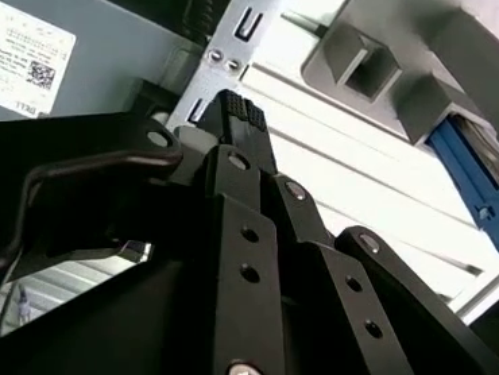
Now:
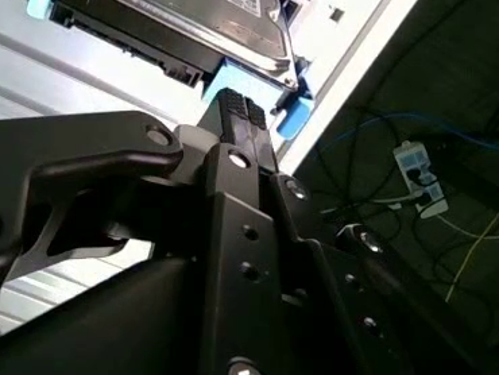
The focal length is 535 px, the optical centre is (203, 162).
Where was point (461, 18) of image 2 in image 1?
out of view
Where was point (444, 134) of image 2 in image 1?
out of view
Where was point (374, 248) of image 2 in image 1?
on the gripper
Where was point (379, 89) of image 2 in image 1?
hidden
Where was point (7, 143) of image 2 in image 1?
on the gripper
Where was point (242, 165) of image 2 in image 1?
moved
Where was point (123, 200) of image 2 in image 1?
on the gripper
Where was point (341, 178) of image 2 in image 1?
hidden
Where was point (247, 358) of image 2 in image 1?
on the gripper
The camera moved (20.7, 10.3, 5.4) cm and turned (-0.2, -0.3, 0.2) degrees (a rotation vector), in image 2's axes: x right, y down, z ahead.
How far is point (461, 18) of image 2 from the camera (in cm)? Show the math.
Match in image 1: out of view, so can't triangulate
Estimated depth ~ 115.8 cm
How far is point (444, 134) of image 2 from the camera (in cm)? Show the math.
Match in image 1: out of view, so can't triangulate
Estimated depth ~ 131.3 cm
